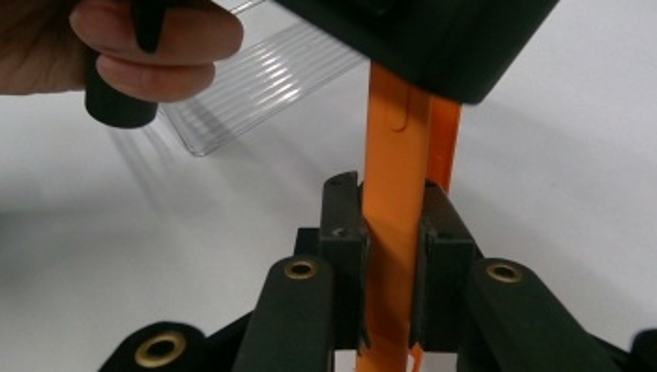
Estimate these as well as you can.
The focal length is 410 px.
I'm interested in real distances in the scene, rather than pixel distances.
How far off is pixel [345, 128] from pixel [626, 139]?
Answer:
Roughly 0.150 m
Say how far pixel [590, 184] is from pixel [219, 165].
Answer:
Roughly 0.199 m
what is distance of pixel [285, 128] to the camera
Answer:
Roughly 0.261 m
